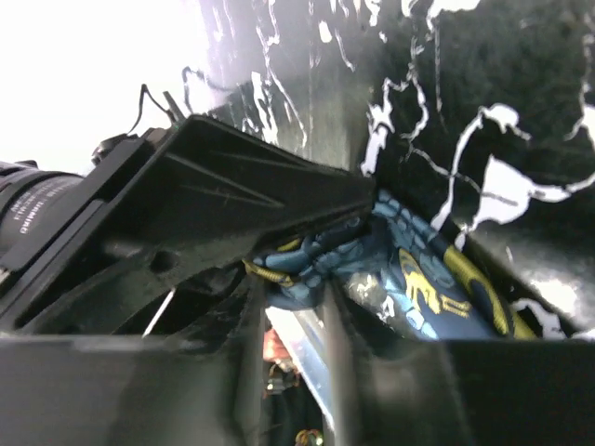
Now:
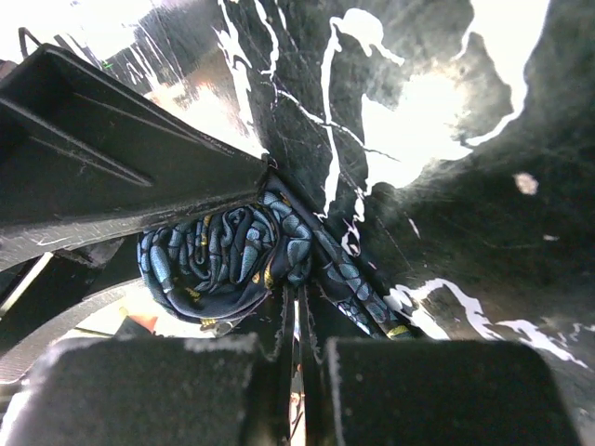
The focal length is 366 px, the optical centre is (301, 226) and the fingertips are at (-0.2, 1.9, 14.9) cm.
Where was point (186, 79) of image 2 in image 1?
[313, 135]
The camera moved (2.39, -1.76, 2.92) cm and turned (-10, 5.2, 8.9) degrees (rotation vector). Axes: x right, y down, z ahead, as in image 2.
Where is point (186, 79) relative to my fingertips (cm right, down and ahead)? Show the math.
Same point in image 1: (313, 135)
Lens distortion: small
Corrected for the turn = (313, 135) rotated by (10, -5.2, -8.9) degrees = (259, 65)
Shift in x = 259 − 186 = 73 px
Pixels from centre = 259 − 301 = -42 px
Depth = (focal length × move right − pixels from centre × move ahead) / shift = (366 × 2.39 − (-42) × 2.92) / 73 = (874.74 − (-122.64)) / 73 = 997.38 / 73 = 13.7 cm
Right of the camera = (x − centre x) × depth / focal length = (186 − 301) × 13.7 / 366 = -4.3 cm
Down from the camera = (y − centre y) × depth / focal length = (79 − 226) × 13.7 / 366 = -5.5 cm
From the fingertips = (right, down, depth) − fingertips = (-4.3, -5.5, 13.7) − (-0.2, 1.9, 14.9) = (-4.1, -7.4, -1.2) cm
Between the fingers? no
